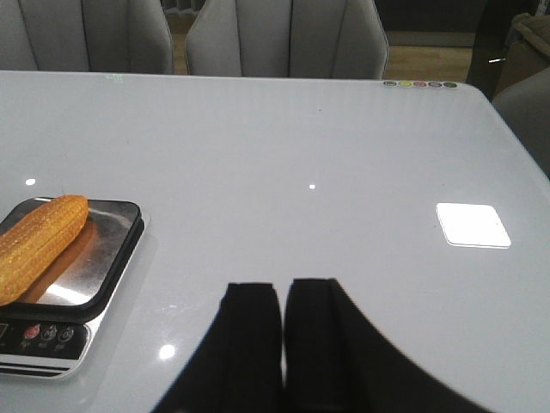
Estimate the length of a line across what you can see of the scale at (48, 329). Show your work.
Physical size ~ 19.0 cm
Opposite edges: (23, 375), (102, 200)
Size in the image = sqrt((102 - 23)**2 + (375 - 200)**2) = 192 px
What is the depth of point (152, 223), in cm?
49.4
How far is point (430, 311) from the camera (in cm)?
39.9
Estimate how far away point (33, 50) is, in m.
1.086
